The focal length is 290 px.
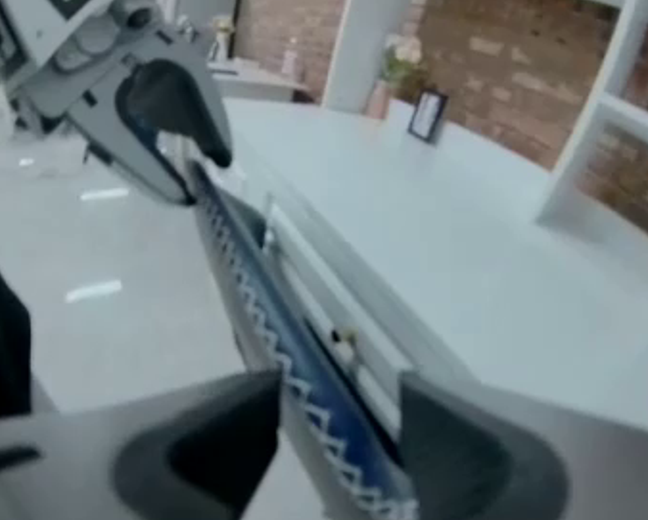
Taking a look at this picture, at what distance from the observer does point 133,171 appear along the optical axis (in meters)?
0.158

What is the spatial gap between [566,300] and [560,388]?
15.5 cm

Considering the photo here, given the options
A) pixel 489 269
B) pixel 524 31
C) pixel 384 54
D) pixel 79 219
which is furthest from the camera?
pixel 79 219

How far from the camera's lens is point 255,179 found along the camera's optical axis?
490 millimetres

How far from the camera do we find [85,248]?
1.115m

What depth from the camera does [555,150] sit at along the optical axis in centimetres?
58.7

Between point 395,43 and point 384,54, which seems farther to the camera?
point 384,54

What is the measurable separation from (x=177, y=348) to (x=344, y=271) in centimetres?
85.1

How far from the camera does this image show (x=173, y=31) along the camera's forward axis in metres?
0.153

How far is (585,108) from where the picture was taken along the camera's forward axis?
306 mm

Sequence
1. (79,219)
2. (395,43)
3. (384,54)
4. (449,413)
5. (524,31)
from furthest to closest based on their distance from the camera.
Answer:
(79,219), (384,54), (395,43), (524,31), (449,413)

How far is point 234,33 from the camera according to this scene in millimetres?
2174

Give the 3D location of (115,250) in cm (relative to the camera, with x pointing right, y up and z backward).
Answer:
(-95.3, 2.9, -116.4)

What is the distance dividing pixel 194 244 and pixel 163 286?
0.305 metres

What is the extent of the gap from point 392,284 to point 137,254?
129.8cm

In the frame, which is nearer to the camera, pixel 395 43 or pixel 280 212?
pixel 280 212

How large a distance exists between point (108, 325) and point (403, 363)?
1065mm

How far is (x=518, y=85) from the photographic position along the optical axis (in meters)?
0.608

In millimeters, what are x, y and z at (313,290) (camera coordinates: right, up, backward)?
(-14, -42, -389)

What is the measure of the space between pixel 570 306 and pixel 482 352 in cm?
18.6

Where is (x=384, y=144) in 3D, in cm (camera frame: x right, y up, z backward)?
(14.8, 28.3, -66.2)

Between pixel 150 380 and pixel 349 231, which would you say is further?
pixel 150 380

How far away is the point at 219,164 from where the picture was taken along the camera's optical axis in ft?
0.654
